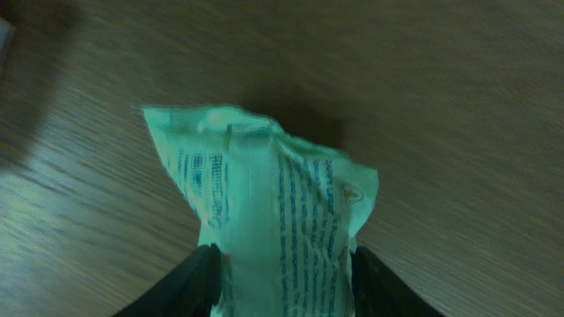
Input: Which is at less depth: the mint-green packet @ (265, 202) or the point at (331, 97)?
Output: the mint-green packet @ (265, 202)
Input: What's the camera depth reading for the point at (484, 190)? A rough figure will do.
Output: approximately 12 cm
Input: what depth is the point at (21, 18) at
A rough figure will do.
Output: approximately 12 cm
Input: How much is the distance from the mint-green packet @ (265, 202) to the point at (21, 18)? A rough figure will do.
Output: approximately 13 cm
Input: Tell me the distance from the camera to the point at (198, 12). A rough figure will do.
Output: approximately 12 cm
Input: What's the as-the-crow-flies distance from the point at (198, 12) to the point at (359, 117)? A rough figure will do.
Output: approximately 8 cm
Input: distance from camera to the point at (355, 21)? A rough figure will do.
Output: approximately 11 cm
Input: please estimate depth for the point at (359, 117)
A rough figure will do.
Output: approximately 12 cm
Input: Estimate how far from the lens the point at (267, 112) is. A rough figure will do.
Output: approximately 12 cm
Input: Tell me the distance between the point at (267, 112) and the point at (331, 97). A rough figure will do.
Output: approximately 3 cm
